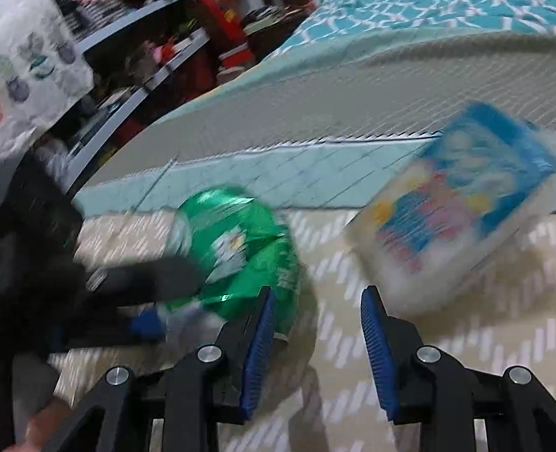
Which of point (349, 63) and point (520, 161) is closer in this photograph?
point (520, 161)

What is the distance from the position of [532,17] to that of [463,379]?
0.603 m

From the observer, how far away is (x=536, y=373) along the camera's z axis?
3.55 inches

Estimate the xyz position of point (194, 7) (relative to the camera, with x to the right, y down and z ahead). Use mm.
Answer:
(-606, -1428, 1628)

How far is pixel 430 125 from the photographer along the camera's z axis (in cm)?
24.0

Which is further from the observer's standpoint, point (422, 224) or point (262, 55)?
point (262, 55)

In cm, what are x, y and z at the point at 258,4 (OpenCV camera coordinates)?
(-20.2, -164.5, 189.4)

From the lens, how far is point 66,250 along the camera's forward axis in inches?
7.04

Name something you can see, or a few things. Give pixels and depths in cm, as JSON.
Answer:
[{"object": "can", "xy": [238, 252], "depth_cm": 15.3}]

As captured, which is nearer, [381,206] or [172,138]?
[381,206]

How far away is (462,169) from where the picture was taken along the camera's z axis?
109 millimetres

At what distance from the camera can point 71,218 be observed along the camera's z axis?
0.616 feet

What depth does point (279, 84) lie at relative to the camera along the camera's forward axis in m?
0.474

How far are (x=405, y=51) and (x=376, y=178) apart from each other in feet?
0.895

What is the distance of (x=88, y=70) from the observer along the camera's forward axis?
962 mm

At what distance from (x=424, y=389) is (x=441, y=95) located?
30.0cm

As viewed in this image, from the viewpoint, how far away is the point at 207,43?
182.4 cm

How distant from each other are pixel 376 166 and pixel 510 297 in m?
0.145
